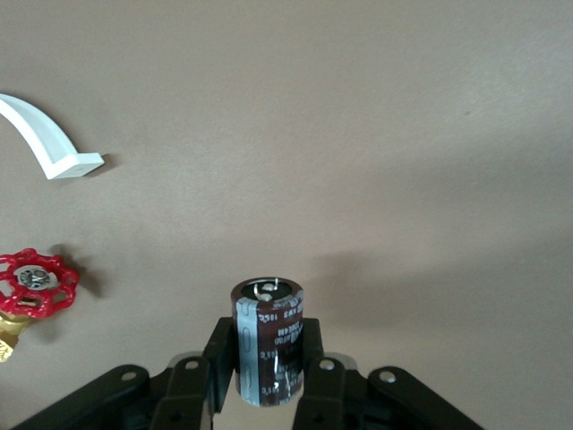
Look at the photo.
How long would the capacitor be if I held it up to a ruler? about 2.0 inches
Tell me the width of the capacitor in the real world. about 1.0 inches
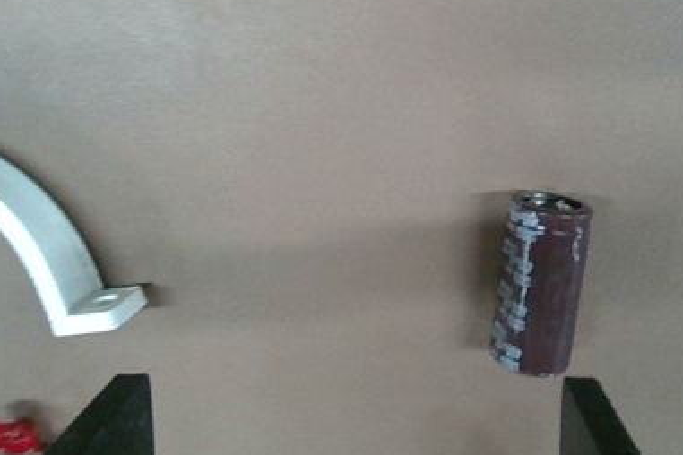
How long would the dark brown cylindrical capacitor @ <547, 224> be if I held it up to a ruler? about 2.5 inches
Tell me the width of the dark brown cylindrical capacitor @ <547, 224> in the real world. about 1.1 inches
